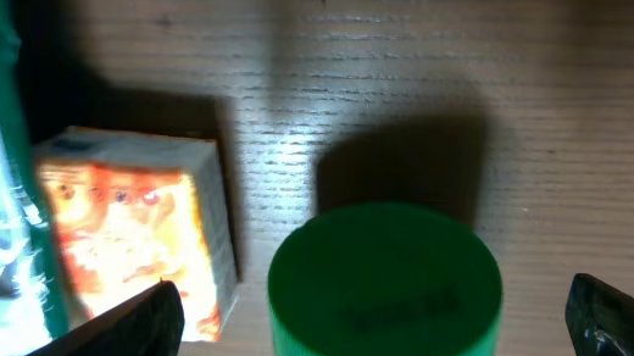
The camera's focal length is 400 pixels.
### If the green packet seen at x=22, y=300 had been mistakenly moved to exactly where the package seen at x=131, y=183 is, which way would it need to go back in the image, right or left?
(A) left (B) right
(A)

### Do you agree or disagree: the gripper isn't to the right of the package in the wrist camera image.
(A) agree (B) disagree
(B)

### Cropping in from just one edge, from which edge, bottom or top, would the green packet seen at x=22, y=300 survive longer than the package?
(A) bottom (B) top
(B)

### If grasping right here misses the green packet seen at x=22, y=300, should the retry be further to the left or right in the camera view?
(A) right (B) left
(B)

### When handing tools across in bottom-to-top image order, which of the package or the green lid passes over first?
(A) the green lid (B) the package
(A)

